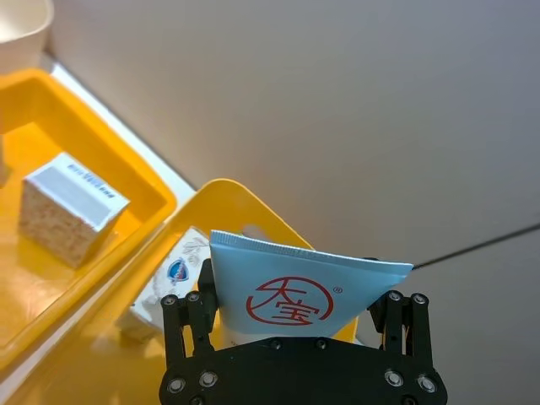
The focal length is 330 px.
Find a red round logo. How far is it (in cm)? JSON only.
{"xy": [289, 301], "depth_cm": 14.1}
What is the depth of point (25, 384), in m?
0.256
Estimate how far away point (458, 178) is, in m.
0.274
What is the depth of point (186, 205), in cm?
28.2
